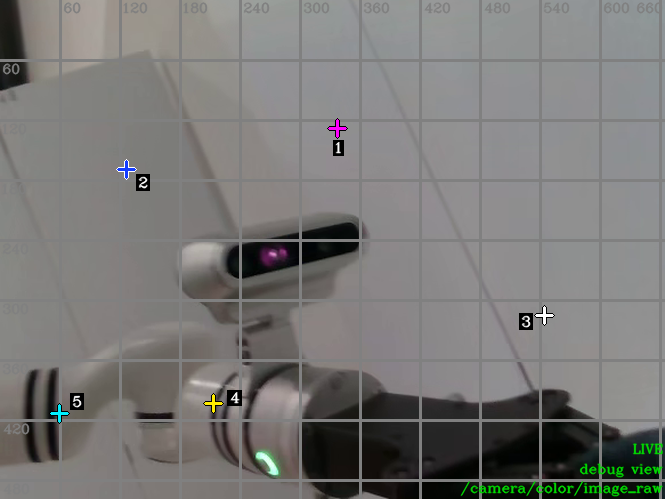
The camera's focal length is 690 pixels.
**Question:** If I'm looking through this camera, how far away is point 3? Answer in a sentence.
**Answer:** The distance between the camera and point 3 comes out to 68.0 cm.

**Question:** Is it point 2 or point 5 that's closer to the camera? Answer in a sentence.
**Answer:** Between point 2 and point 5, the one that comes first in depth is point 5.

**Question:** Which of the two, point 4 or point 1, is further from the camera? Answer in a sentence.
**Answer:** Of point 4 and point 1, the one with the larger depth is point 1.

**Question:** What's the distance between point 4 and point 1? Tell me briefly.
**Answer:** From point 4 to point 1 it is 58.4 cm.

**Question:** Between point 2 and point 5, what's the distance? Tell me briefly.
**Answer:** Between point 2 and point 5, the distance is 112.7 cm.

